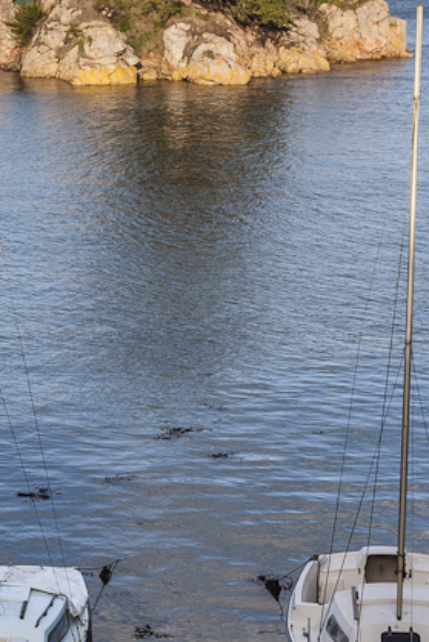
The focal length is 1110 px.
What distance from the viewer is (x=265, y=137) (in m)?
78.8

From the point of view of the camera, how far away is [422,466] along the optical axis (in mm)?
32663

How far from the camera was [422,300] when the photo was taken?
1863 inches

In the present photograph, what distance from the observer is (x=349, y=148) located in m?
77.1

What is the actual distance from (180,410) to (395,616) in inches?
616

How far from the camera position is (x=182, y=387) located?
3748cm

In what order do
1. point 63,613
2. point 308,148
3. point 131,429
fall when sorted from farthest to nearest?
point 308,148
point 131,429
point 63,613

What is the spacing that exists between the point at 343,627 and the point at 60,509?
439 inches

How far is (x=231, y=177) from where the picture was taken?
68623 mm

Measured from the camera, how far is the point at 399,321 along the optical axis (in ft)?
145

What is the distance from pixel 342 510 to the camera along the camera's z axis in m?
30.0

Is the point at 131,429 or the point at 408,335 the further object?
the point at 131,429

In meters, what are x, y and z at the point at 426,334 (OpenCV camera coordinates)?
(8.15, 0.50, 42.94)

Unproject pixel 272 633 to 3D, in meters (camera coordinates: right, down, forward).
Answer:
(1.27, 6.82, 24.40)

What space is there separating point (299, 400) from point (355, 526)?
26.0ft

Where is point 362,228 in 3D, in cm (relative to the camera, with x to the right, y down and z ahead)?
(775, -489, 5860)

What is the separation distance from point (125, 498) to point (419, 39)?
15143 millimetres

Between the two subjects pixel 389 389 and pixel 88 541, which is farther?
pixel 389 389

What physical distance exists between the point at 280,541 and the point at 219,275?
22658mm

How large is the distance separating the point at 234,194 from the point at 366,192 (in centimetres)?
798

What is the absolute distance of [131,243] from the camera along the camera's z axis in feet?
181

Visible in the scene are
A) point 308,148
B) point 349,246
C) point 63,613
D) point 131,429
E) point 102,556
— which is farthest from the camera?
point 308,148

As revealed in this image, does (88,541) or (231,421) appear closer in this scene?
(88,541)
